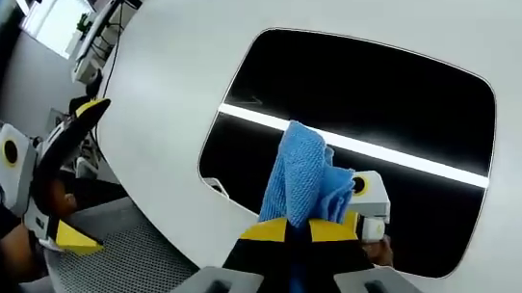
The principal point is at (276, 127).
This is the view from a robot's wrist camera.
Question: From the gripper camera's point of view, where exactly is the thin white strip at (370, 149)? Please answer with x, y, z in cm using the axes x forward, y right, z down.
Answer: (12.6, 5.6, 1.4)

